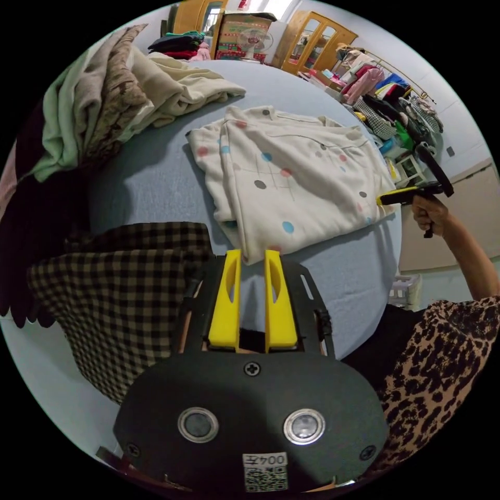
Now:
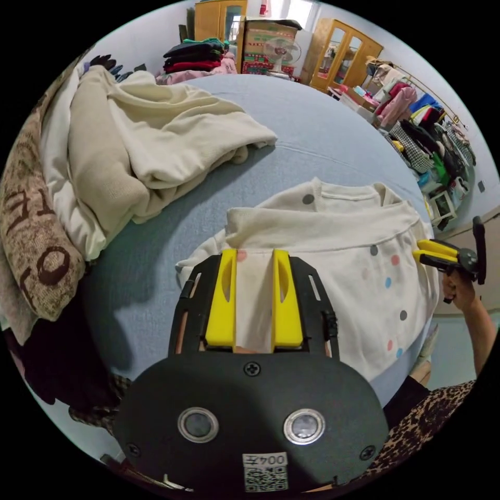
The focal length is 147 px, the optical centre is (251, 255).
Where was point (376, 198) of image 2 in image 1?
[319, 123]
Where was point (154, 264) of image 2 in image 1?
[167, 143]
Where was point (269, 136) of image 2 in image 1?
[241, 89]
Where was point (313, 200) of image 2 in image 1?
[269, 113]
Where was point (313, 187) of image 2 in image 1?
[269, 108]
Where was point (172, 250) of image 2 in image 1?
[181, 135]
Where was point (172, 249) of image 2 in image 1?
[181, 135]
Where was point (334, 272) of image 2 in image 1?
[286, 137]
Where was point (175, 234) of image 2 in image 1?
[183, 129]
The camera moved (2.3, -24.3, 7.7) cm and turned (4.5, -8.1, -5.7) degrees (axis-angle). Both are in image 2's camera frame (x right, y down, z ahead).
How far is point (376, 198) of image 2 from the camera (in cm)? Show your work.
Same point in image 1: (319, 123)
Lens distortion: too large to triangulate
Depth ≈ 24.1 cm
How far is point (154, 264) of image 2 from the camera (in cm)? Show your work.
Same point in image 1: (167, 143)
Lens distortion: too large to triangulate
Depth ≈ 18.7 cm
